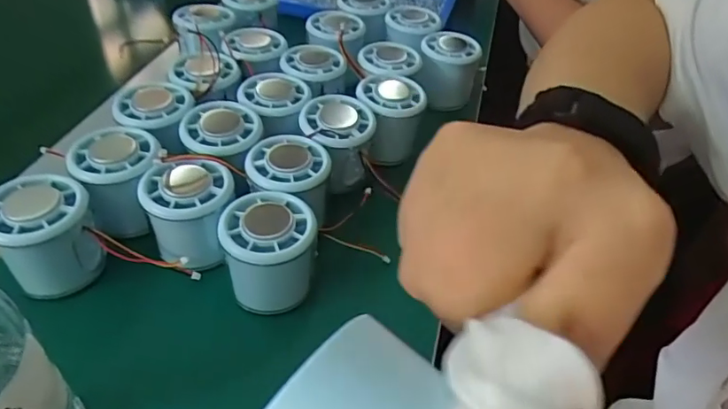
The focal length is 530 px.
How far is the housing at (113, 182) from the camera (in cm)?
36.5
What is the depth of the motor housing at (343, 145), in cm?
41.3
